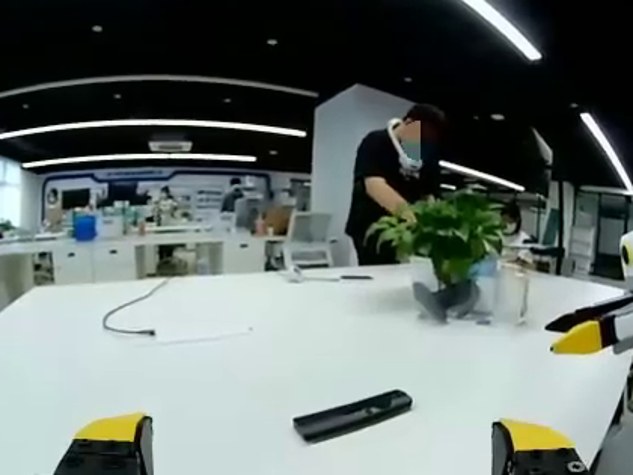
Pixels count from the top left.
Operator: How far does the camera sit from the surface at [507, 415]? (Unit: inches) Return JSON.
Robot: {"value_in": 12.0}
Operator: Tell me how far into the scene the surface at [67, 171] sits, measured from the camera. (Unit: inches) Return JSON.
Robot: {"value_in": 153.1}
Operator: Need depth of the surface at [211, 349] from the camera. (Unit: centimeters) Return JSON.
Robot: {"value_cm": 51.2}
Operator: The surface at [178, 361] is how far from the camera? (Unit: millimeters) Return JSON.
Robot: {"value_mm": 453}
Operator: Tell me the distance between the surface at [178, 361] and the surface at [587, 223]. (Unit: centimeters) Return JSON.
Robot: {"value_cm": 612.1}
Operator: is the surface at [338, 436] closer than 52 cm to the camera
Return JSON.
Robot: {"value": true}
